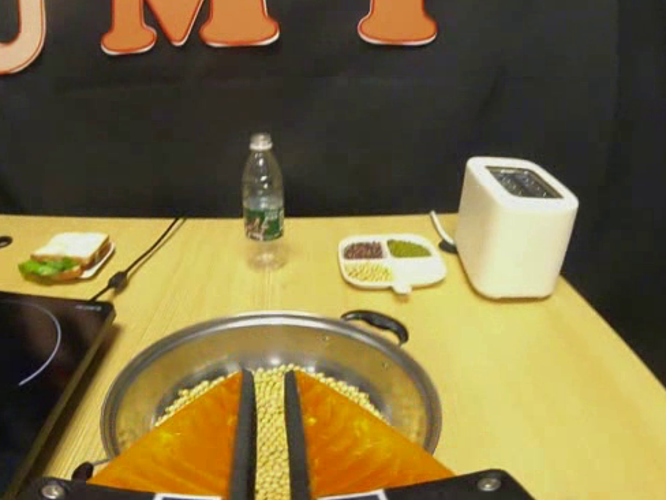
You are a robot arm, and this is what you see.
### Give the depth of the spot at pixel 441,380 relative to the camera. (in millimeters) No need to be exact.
Approximately 443 mm.

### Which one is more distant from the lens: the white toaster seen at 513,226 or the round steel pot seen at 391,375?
It would be the white toaster.

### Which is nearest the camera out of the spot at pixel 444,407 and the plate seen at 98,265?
The spot at pixel 444,407, by the look of it.

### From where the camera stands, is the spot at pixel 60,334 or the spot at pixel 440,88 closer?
The spot at pixel 60,334, it seems.

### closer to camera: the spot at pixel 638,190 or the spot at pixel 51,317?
The nearer one is the spot at pixel 51,317.

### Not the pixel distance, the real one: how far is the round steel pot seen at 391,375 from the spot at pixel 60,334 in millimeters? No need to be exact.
Roughly 341 mm in a straight line.

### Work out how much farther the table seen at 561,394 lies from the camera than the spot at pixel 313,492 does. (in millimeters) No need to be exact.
322 mm more distance.

